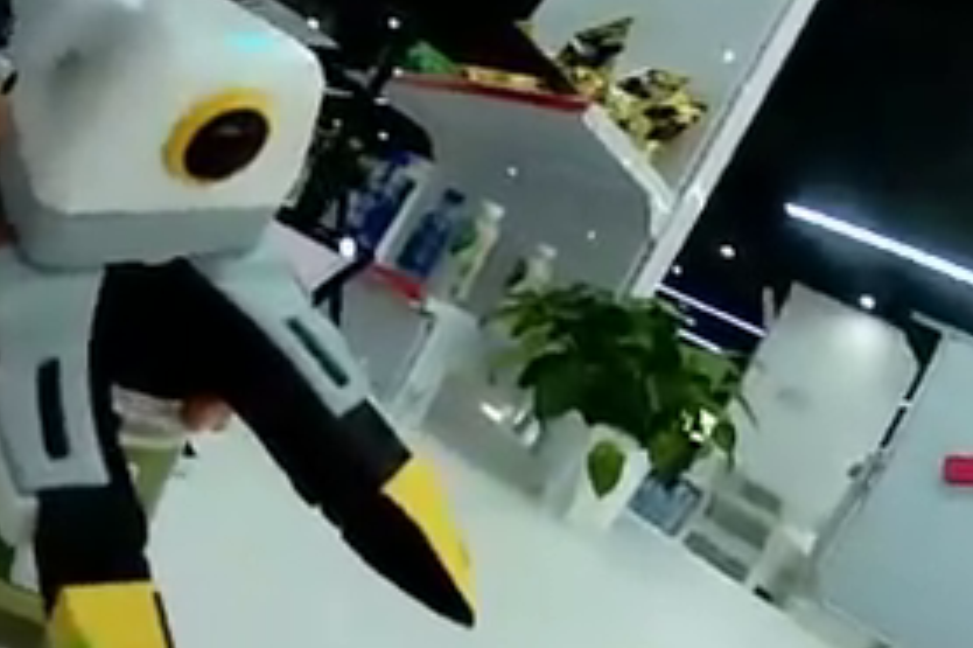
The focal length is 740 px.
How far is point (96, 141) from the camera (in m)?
0.132
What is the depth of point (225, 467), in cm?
48.4
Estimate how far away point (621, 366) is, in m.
0.925
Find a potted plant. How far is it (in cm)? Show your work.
Pixel: (631, 404)
Edge pixels: (536, 416), (732, 363)
Span in pixels = sqrt((732 - 536)^2 + (416 - 363)^2) = 203 px
Actual span ≈ 27.3 cm
Distance from the camera = focal length * actual span / span in pixels = 740 * 27.3 / 203 = 99.5 cm
